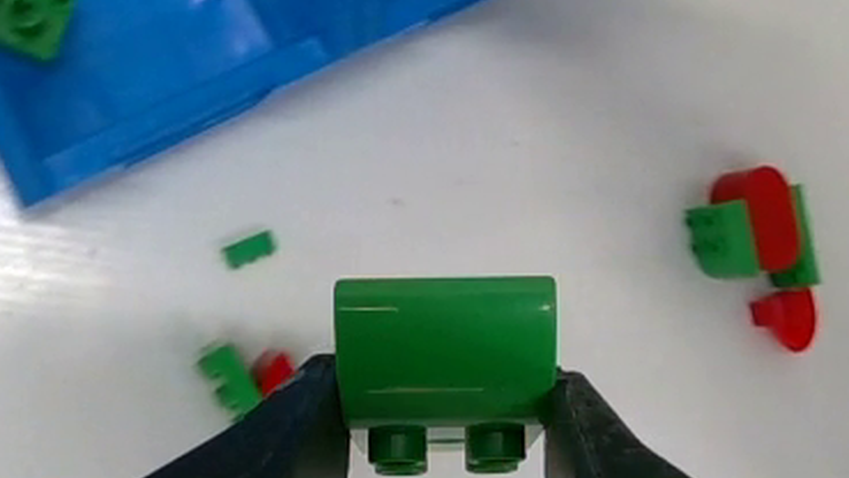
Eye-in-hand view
To shift the view from the green lego at pixel (26,10) toward the green brick at pixel (725,251), should the camera pan right or left?
=> right
Sweeping your gaze up the frame from its lower edge, which would you notice first, the green brick at pixel (725,251) or the green lego at pixel (26,10)?
=> the green brick
